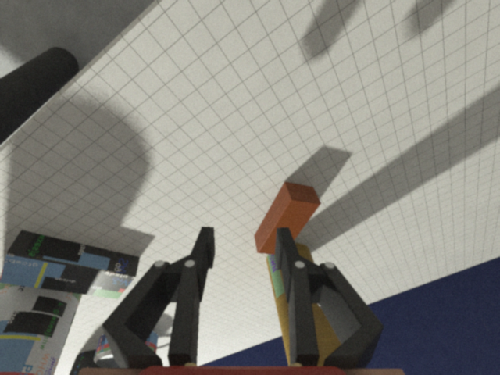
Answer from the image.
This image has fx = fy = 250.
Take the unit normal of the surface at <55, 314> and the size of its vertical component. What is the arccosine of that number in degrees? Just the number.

90

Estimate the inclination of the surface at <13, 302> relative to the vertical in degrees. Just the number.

0

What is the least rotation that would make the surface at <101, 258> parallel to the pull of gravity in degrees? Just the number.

0

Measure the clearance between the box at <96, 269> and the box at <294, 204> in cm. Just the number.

12.1

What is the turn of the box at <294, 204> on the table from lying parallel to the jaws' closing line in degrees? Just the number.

72

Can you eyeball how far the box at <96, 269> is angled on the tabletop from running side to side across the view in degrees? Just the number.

37

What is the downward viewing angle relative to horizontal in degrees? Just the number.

47

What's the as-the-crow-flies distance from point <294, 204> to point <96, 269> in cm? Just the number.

18.8

